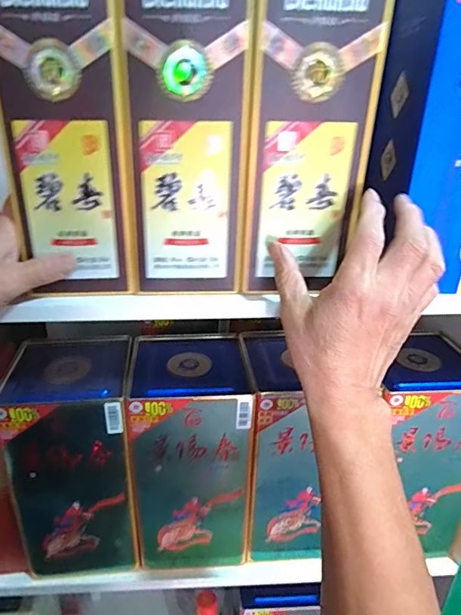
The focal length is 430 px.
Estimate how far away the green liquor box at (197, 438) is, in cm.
56.5
